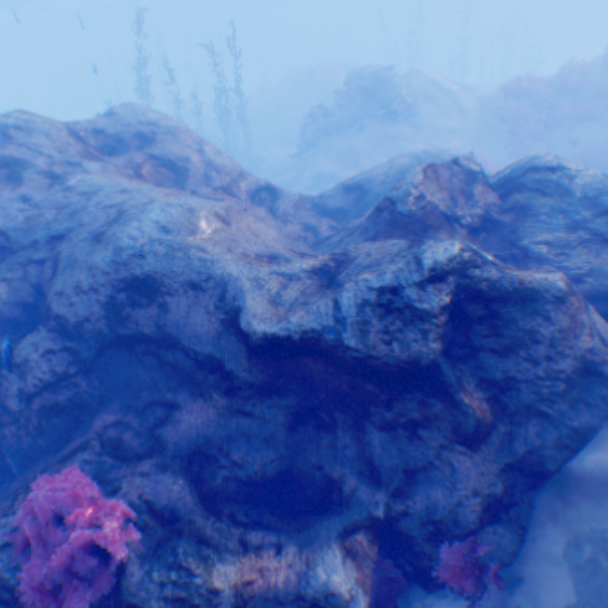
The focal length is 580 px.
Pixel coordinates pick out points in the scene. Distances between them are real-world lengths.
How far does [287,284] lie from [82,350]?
2.99 metres

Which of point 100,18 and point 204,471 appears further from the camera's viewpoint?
point 100,18

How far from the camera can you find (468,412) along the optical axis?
20.6ft

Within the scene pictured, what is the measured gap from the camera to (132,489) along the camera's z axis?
613 cm

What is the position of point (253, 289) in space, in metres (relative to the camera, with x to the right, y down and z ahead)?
(-0.63, -0.19, 6.92)

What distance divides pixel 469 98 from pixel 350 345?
2177cm

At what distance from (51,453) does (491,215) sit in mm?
7151

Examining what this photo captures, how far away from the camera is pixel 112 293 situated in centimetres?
749

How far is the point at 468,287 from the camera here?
6394 millimetres

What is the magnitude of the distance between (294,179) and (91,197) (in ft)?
52.2

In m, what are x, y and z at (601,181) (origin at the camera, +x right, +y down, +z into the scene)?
(4.46, -1.89, 9.09)

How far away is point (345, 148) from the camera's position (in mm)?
24097

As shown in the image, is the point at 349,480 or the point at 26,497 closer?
the point at 26,497

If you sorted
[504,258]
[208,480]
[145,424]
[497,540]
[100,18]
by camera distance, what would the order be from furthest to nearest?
[100,18]
[504,258]
[145,424]
[208,480]
[497,540]

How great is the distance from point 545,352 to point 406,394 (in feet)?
5.13

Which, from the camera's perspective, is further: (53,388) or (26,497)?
(53,388)

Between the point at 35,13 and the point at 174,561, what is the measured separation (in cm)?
6677

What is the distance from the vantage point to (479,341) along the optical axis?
6.67 meters

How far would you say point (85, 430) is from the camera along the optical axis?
732cm

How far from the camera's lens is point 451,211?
870 cm

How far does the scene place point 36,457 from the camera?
7.36 meters

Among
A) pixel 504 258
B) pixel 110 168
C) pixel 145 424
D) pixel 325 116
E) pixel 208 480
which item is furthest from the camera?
pixel 325 116

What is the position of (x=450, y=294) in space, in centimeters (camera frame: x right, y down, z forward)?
(151, -11, 622)
